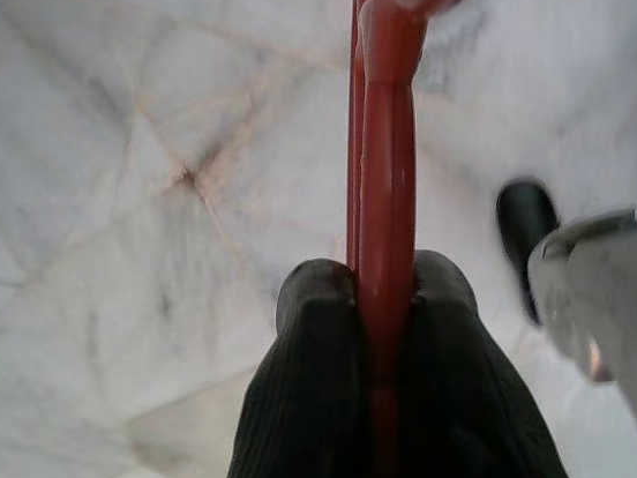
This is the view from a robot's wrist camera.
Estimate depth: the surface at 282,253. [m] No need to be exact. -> 0.70 m
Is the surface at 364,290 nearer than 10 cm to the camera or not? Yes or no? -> Yes
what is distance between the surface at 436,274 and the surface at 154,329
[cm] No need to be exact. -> 79 cm
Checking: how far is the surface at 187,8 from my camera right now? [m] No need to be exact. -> 0.70 m
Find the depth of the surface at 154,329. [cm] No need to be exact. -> 80 cm
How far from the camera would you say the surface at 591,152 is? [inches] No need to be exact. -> 22 in
